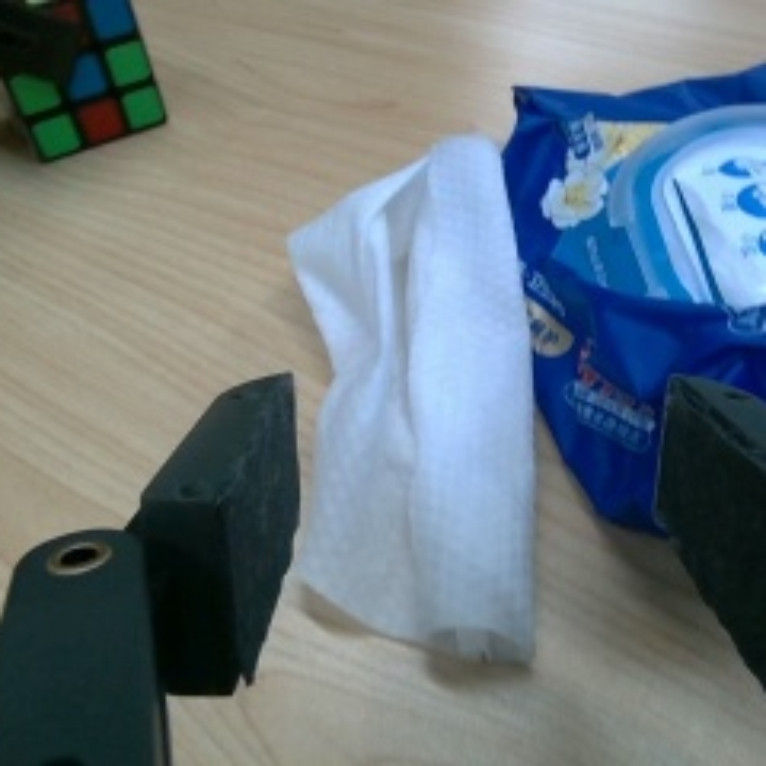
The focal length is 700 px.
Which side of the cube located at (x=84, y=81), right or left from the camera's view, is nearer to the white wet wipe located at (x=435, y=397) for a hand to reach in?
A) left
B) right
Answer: B) right
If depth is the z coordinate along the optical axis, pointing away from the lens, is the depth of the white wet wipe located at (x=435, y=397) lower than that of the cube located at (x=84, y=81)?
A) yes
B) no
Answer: A) yes
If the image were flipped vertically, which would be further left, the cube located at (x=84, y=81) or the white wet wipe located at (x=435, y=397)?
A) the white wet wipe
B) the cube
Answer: B) the cube
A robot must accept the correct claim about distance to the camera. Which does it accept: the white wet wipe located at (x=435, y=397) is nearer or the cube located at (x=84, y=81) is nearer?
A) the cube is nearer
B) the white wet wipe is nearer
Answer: B) the white wet wipe is nearer
